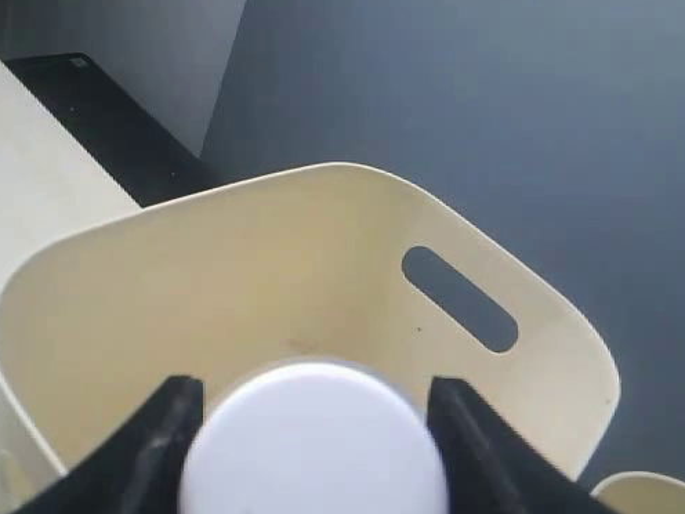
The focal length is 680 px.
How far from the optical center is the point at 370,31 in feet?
2.332

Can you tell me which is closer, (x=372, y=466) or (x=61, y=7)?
(x=372, y=466)

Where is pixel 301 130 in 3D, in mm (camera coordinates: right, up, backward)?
(-49, 151, -810)

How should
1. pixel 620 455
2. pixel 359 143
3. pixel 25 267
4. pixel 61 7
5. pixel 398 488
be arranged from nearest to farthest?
pixel 398 488
pixel 25 267
pixel 620 455
pixel 359 143
pixel 61 7

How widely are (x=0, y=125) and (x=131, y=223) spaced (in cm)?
31.3

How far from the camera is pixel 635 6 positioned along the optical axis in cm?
54.4

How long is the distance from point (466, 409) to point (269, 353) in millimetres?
292

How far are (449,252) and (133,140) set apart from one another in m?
0.691

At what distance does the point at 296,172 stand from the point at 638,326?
42.5 centimetres

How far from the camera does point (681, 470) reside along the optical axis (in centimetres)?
61.6

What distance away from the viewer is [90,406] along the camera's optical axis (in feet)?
0.872

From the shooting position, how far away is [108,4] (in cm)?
103.9

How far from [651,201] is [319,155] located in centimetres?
36.9

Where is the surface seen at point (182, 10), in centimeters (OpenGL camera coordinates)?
(-21.7, 33.6, -92.0)

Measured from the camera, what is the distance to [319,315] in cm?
39.0

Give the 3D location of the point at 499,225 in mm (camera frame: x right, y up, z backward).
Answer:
(153, 31, -670)

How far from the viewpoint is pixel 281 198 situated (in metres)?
0.305

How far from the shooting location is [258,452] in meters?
0.093

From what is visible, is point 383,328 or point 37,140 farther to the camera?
point 37,140

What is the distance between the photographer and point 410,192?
0.351 metres

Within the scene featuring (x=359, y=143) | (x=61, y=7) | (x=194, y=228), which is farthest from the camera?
(x=61, y=7)

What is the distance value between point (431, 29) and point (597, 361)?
44.5cm

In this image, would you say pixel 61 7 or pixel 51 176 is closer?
pixel 51 176
